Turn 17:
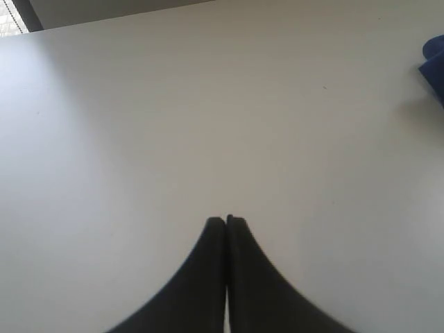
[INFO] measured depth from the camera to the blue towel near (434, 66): 0.330m
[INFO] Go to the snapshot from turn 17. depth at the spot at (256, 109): 0.334m
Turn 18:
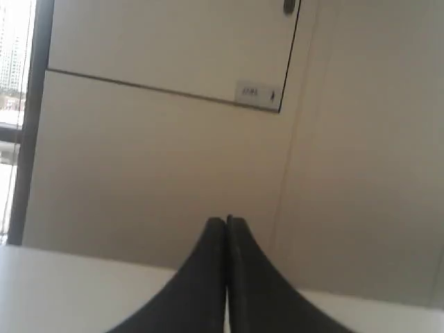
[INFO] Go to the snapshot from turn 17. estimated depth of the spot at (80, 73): 0.445m
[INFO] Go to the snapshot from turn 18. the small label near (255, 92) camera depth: 0.797m
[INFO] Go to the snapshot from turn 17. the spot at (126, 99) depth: 0.380m
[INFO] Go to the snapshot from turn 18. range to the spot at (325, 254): 0.826m
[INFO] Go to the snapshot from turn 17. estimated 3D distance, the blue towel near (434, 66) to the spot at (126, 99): 0.314m
